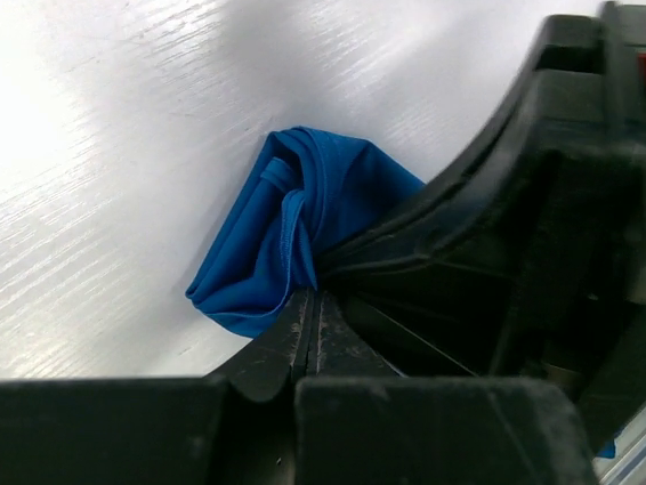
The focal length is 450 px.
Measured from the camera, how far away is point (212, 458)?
0.120ft

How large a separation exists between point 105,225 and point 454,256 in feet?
0.379

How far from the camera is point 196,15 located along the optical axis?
0.479 ft

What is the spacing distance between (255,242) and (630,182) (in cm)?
11.8

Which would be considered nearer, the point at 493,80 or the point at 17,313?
the point at 17,313

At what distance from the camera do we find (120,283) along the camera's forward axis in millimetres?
158

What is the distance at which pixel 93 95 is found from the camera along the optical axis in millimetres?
140

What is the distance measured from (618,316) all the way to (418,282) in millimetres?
50

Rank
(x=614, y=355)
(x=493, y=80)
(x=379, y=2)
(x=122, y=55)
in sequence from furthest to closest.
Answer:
(x=493, y=80), (x=379, y=2), (x=122, y=55), (x=614, y=355)

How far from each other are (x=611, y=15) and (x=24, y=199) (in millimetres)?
162

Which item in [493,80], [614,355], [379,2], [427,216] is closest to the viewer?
[614,355]

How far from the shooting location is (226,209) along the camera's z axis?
166 millimetres

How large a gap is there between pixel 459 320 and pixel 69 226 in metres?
0.126

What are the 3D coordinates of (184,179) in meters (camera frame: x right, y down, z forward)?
(-0.048, -0.022, 0.158)

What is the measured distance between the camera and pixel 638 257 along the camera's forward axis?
0.063 m

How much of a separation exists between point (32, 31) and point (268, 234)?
9.2 centimetres

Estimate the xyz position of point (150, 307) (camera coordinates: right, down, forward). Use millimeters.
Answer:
(-63, 24, 164)

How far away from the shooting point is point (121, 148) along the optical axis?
0.147 m

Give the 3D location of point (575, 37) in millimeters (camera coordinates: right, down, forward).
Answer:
(49, -40, 84)

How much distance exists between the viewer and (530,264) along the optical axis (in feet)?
0.273

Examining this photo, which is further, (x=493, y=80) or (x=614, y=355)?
(x=493, y=80)

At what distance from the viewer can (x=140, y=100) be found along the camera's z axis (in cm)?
14.6

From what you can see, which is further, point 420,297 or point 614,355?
point 420,297
